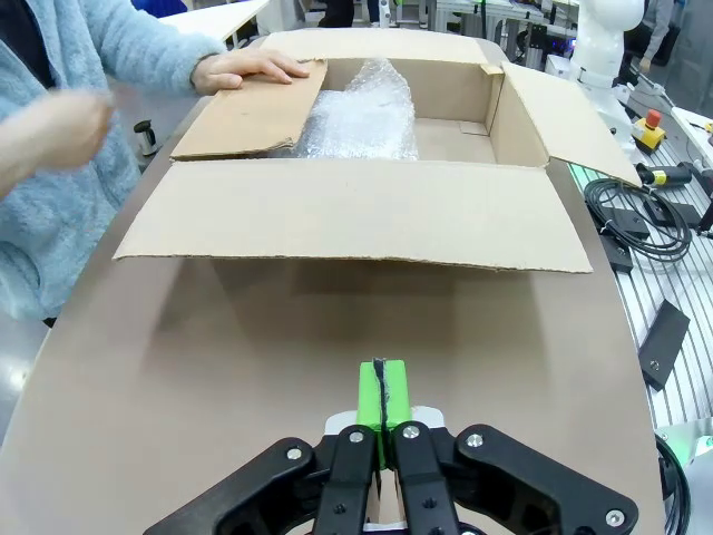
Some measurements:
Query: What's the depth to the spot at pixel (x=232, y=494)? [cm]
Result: 8.0 centimeters
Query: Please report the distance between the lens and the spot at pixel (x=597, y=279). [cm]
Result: 36.9 centimeters
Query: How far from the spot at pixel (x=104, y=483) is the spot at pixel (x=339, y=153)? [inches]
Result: 14.7 inches
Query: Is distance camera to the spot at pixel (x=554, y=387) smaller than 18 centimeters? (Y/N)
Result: N
